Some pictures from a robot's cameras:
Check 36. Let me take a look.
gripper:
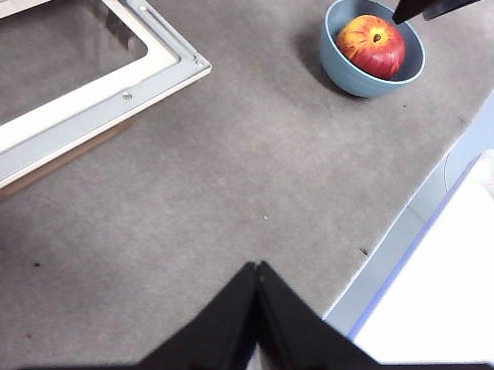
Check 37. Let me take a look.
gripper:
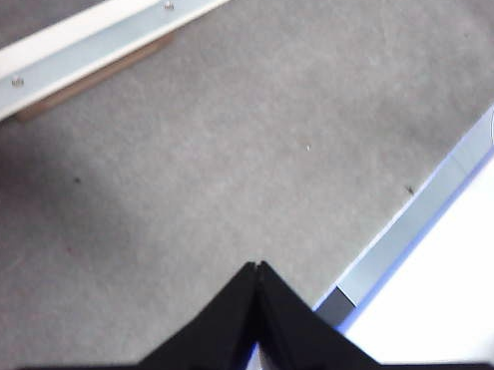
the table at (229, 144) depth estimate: 367 mm
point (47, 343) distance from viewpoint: 287 mm
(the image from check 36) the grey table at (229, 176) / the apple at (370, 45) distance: 205 mm
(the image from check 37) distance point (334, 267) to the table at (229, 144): 129 mm
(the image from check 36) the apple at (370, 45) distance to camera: 465 mm
